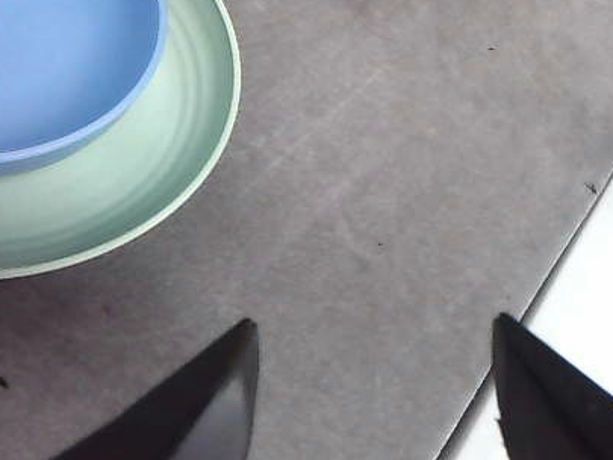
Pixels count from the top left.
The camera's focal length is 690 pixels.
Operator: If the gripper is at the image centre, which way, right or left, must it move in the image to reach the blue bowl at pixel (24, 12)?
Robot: Left
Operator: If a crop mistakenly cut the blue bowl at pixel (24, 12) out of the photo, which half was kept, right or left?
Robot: Right
